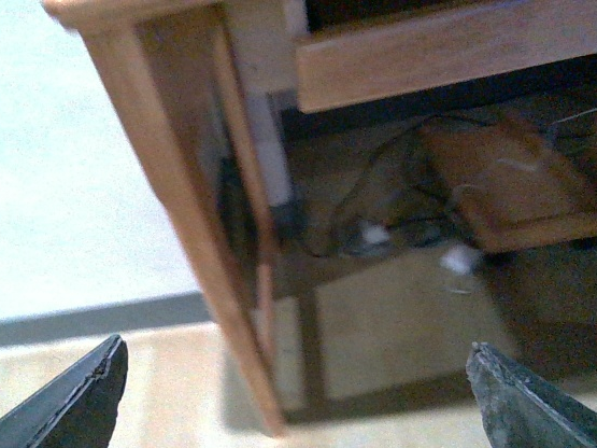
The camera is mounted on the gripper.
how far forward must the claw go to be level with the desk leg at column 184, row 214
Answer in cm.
about 28.1 cm
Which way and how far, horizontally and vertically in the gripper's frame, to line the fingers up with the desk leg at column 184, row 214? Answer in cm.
left: 7.5 cm, down: 8.6 cm
